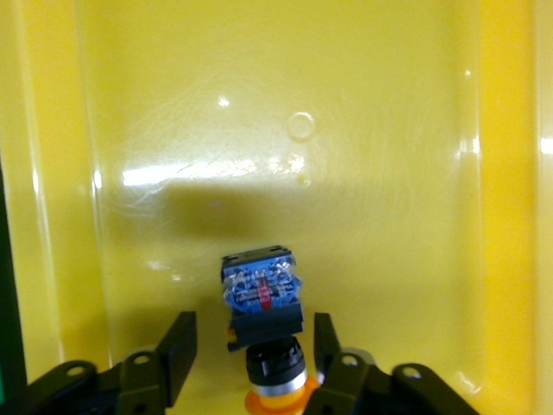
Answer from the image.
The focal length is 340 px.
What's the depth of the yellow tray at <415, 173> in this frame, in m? 0.194 metres
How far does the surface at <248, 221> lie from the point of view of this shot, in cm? 18.1 centimetres
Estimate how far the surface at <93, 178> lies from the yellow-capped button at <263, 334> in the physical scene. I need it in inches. 4.5 inches
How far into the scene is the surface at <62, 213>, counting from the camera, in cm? 15.0 centimetres
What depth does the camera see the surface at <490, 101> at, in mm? 192 millimetres
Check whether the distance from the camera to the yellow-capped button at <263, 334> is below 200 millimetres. yes
